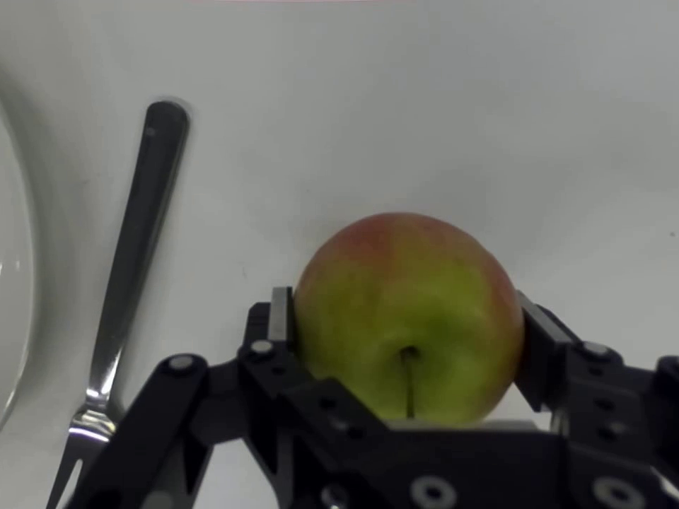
Prompt: Given the red apple at x=409, y=297 and the spot at pixel x=268, y=188, return the one closer to the camera. Tell me briefly.
Response: the red apple at x=409, y=297

Prompt: What depth would a depth sensor at the camera report for the spot at pixel x=101, y=231 in m? Answer in a sentence.
Response: The camera is 0.178 m from the spot at pixel x=101, y=231.

Prompt: Has the spot at pixel x=292, y=61 got more than 0.33 m of space between it and the camera? Yes or no?
Response: No

Prompt: is the spot at pixel x=546, y=395 closer than 0.08 m to the camera
Yes or no?
Response: No

Prompt: Depth of the spot at pixel x=239, y=254 from the viewer in m? Tell me briefly.
Response: Depth: 0.181 m.

Prompt: What's the distance from my viewpoint to the spot at pixel x=539, y=154 in m? Tell me briefly.
Response: Estimated at 0.174 m.

Prompt: Less than 0.3 m between the lens and the spot at pixel x=206, y=42? Yes or no?
Response: Yes

